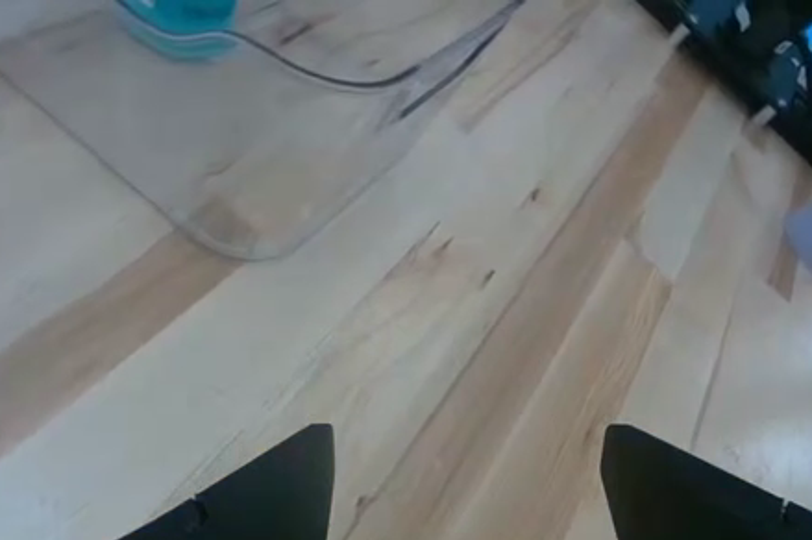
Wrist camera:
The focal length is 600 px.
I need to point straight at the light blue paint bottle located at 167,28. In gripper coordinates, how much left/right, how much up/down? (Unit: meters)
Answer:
0.127 meters to the left, 0.095 meters up
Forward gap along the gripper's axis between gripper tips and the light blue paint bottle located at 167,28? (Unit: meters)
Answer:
0.201 meters
